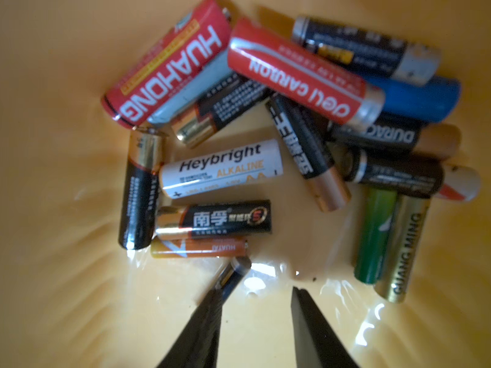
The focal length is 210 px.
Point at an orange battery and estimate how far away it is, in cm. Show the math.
Position in the image: (216, 247)
Endpoints: (150, 247), (247, 247)
Size in the image = 247 − 150 = 97 px
Real size ≈ 4.5 cm
Distance from the camera = focal length × real size ÷ size in the image = 210 × 4.5 ÷ 97 = 9.7 cm
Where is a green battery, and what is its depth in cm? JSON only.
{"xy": [382, 198], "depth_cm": 8.8}
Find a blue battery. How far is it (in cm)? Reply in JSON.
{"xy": [427, 102], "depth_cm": 6.8}
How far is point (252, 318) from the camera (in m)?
0.112
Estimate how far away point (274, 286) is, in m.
0.107
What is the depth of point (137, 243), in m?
0.091
